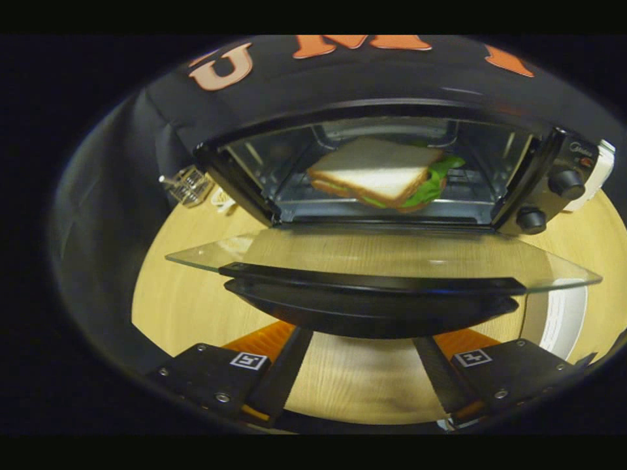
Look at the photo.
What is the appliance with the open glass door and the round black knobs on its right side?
It is a toaster oven.
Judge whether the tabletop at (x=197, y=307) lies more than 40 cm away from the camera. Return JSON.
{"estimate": false}
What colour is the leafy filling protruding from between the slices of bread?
Bright green
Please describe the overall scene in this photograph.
A toaster oven stands on a light wooden surface with its glass door open and a sandwich inside. The two jaws of a gripper are visible in the foreground, near the door's handle. Behind the oven is a dark backdrop bearing large letters.
